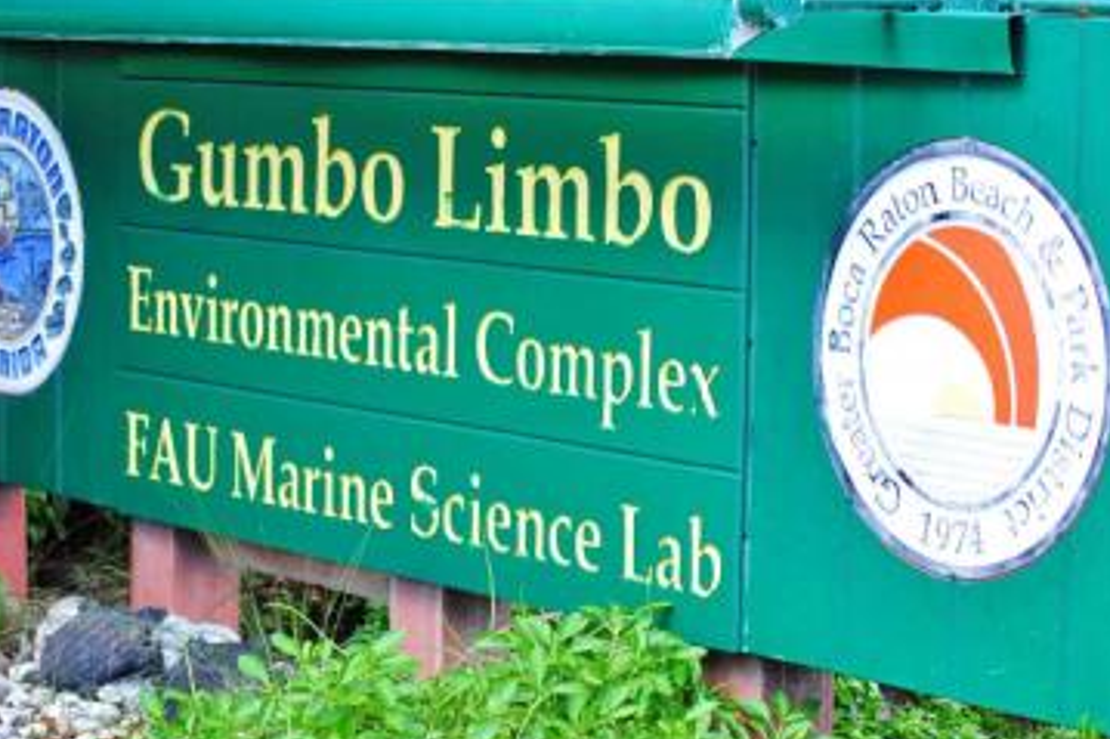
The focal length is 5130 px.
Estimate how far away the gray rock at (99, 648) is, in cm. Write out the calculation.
Edges: (38, 657), (161, 657)
Physical size: about 28.7 cm
Apparent size = 161 - 38 = 123 px
Distance = focal length * physical size / apparent size = 5130 * 28.7 / 123 = 1197.0 cm
